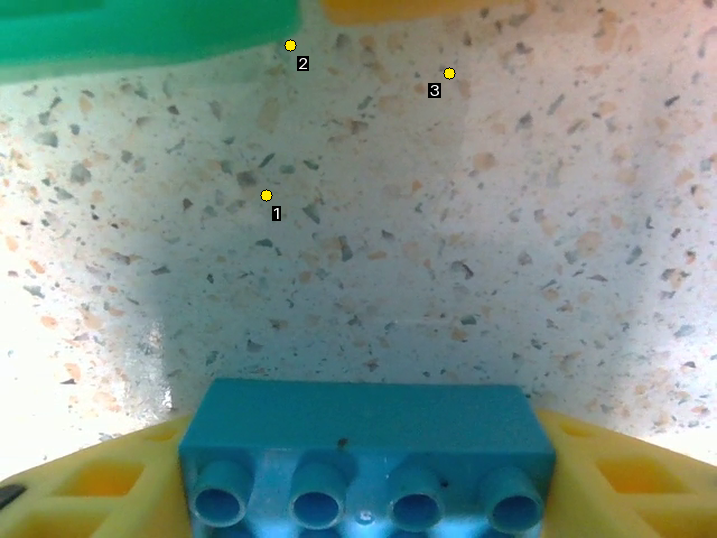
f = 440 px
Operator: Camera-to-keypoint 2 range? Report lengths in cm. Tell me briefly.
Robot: It's 6.8 centimeters away.
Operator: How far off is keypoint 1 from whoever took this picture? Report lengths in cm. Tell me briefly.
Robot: 7.6 centimeters or so.
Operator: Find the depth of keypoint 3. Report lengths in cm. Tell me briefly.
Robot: Depth: 6.9 centimeters.
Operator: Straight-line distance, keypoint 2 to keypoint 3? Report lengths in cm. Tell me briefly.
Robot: My estimate is 2.5 centimeters.
